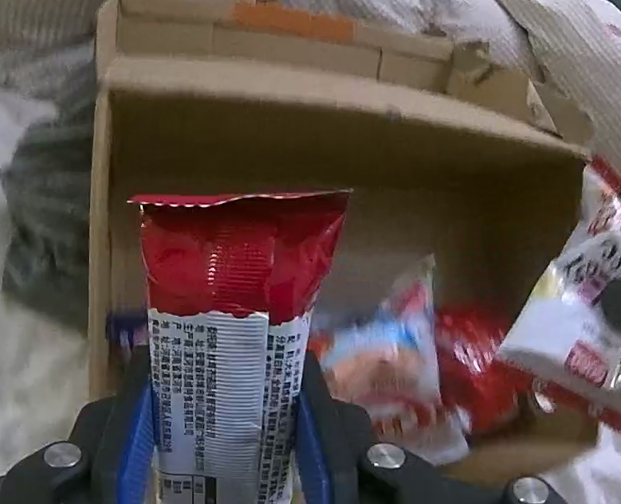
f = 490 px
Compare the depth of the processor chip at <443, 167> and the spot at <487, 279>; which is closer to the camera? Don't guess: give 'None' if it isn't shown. None
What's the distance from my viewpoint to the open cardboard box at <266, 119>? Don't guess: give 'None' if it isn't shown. 8.2 in
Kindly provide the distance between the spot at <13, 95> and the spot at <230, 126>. 9.8 in
